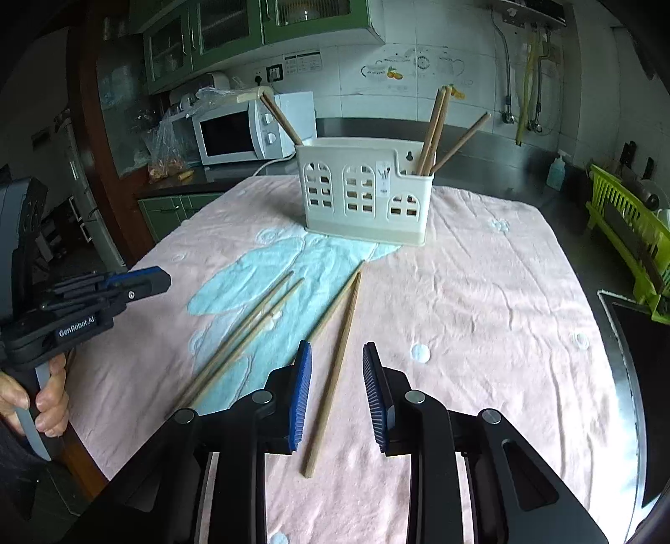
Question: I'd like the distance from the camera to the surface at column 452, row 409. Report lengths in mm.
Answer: About 189 mm.

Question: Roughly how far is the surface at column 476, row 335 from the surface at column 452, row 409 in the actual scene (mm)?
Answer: About 90 mm.

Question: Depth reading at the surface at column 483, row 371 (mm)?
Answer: About 210 mm.

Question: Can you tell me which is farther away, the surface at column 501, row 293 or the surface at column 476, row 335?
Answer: The surface at column 501, row 293.

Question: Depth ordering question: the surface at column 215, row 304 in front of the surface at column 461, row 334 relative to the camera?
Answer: No.

